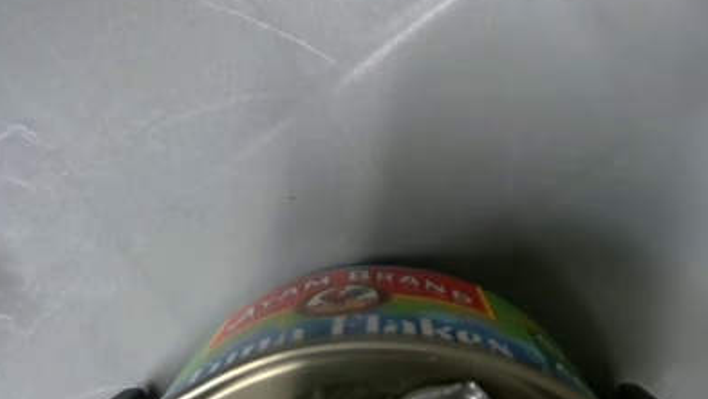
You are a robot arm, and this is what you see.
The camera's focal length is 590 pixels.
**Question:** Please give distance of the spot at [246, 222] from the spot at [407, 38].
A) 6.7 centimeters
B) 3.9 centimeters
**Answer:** B) 3.9 centimeters

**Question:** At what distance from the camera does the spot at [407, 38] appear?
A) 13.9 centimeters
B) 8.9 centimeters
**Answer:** B) 8.9 centimeters

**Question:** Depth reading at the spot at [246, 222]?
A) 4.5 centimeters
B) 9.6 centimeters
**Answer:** B) 9.6 centimeters

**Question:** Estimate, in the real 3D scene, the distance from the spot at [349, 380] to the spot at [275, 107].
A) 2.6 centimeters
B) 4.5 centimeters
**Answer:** B) 4.5 centimeters

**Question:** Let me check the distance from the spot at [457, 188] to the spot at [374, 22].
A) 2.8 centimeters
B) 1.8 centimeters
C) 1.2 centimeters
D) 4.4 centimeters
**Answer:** A) 2.8 centimeters

